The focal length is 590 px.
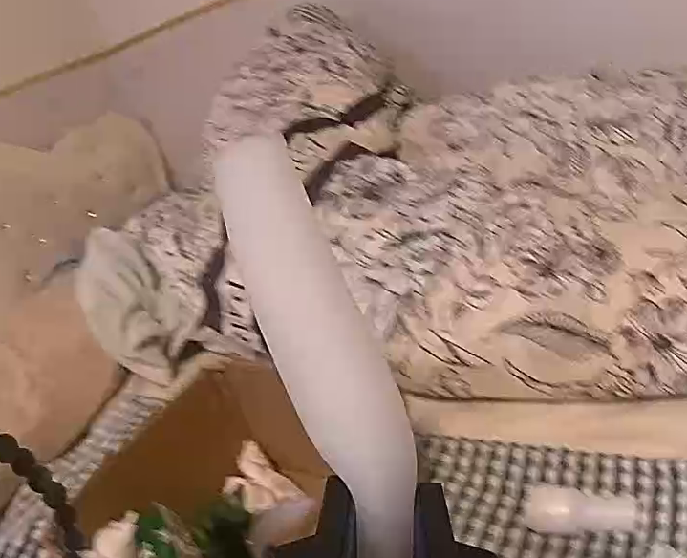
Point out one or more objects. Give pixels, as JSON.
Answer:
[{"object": "long white foam tube", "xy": [326, 372]}]

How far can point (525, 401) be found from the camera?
625 mm

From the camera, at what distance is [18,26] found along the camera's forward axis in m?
1.535

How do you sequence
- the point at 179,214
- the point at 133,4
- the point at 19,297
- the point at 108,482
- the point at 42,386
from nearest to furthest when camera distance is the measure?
the point at 108,482
the point at 42,386
the point at 179,214
the point at 19,297
the point at 133,4

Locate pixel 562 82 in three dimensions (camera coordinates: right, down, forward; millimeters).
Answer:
(318, -299, 802)

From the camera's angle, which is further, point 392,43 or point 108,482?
point 392,43

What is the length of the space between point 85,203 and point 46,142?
243 millimetres

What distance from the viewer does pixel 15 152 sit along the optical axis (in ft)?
4.919

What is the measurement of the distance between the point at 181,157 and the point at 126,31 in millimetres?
477

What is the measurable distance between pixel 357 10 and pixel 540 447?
44.69 inches

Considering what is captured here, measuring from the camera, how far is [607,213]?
0.629 meters

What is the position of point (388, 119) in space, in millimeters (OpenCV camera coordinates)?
(76, -280, 1010)

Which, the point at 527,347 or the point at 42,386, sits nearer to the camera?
the point at 527,347

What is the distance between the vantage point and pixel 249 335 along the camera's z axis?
2.488 feet

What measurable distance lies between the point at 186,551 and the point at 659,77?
861 mm

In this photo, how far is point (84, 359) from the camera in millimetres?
876

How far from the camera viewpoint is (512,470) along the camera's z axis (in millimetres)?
539

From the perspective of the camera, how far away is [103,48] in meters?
1.801
